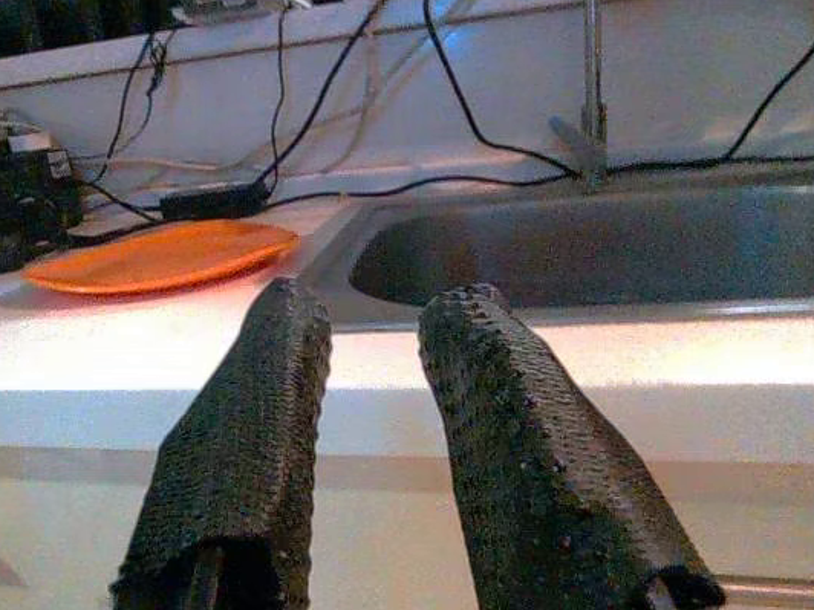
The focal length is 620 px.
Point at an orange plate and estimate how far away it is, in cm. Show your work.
Pixel: (78, 271)
Endpoints: (37, 284), (292, 233)
Apparent size = √((292 - 37)² + (284 - 233)²) = 260 px
Actual size ≈ 21.7 cm
Depth = focal length · actual size / apparent size = 620 · 21.7 / 260 = 51.7 cm
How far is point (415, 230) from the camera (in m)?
0.654
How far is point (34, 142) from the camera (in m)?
0.806
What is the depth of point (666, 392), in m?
0.240
